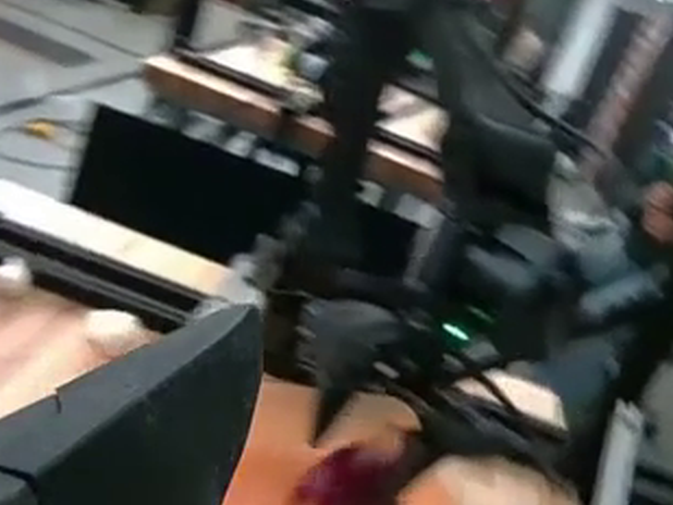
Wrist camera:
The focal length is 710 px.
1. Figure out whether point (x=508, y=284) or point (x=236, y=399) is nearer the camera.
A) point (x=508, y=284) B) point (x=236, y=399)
B)
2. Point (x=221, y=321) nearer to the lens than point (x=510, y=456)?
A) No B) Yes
B)
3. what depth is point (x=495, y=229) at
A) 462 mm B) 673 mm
A)
